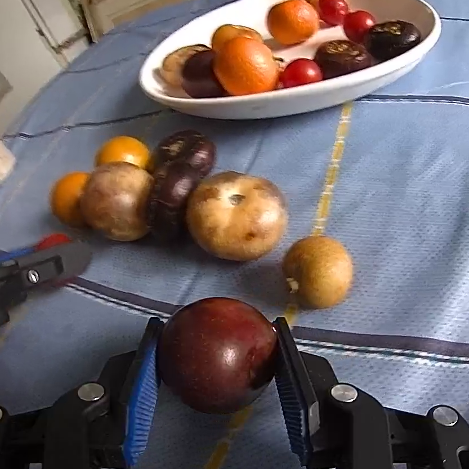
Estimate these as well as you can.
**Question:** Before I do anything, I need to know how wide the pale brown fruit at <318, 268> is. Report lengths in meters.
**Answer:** 0.026m

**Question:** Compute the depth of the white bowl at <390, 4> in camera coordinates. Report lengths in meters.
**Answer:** 0.235m

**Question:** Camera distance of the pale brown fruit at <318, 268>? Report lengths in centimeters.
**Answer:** 12.0cm

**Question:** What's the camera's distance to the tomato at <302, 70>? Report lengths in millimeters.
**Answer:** 191mm

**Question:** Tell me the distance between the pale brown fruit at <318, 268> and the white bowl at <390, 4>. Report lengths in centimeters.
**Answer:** 28.2cm

